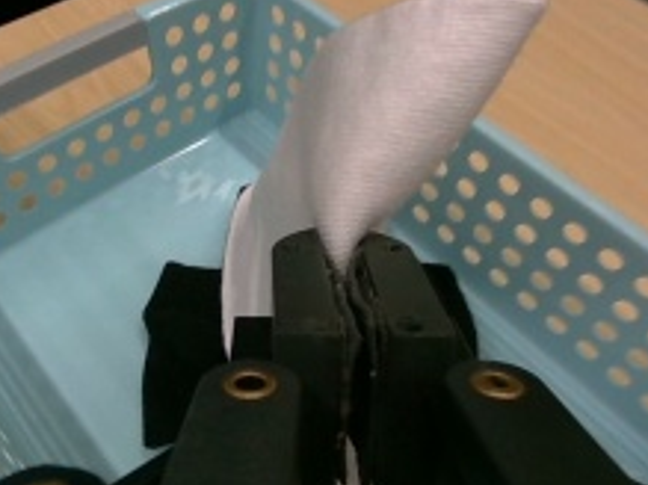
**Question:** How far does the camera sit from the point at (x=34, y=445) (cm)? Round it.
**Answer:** Estimated at 24 cm.

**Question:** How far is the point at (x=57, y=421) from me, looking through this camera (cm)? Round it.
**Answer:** I'd estimate 25 cm.

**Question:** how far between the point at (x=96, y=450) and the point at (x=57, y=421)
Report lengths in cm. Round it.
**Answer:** About 2 cm.

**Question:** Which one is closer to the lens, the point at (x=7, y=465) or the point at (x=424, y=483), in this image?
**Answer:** The point at (x=424, y=483) is closest.

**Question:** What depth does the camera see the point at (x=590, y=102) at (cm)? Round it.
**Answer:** I'd say 39 cm.

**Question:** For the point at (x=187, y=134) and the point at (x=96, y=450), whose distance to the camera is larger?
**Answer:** The point at (x=187, y=134) is deeper.

